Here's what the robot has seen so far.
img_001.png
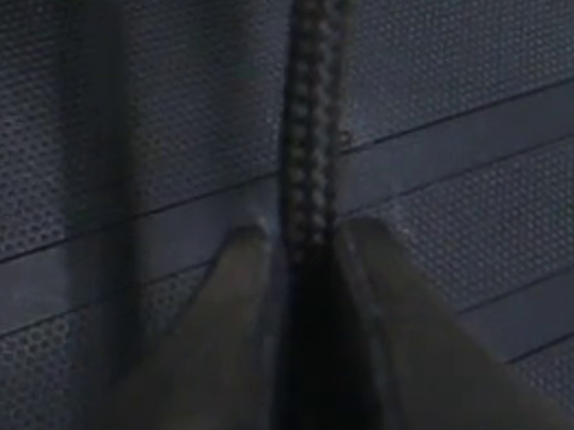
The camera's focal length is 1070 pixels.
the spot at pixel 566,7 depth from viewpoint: 25 cm
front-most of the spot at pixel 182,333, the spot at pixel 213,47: The spot at pixel 182,333
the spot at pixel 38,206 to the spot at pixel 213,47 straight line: 5 cm
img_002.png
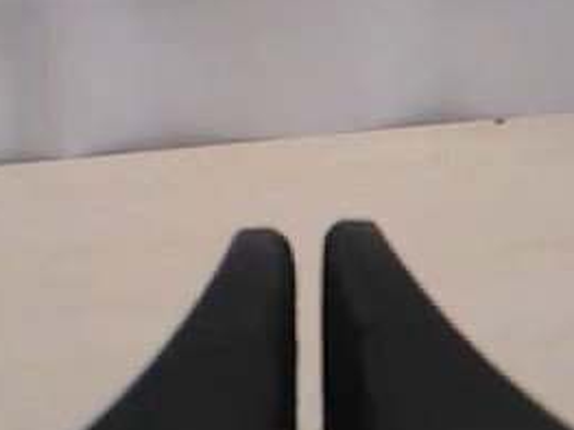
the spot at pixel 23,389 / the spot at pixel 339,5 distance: 32 cm
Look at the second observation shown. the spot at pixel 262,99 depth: 73 cm
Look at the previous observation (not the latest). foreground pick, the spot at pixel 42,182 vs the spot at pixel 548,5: The spot at pixel 42,182
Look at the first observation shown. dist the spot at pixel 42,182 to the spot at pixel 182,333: 11 cm
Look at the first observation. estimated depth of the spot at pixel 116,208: 20 cm
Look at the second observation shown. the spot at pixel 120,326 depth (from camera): 56 cm
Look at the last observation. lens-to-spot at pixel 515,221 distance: 62 cm
